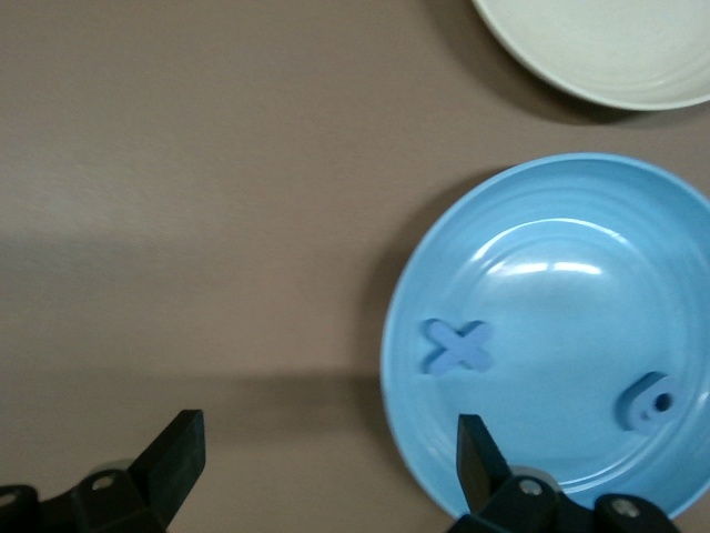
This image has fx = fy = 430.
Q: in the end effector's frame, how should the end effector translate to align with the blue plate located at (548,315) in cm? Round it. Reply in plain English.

Needs 11 centimetres right and 3 centimetres up to point at the blue plate.

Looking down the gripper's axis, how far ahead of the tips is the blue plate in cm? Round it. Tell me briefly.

7 centimetres ahead.

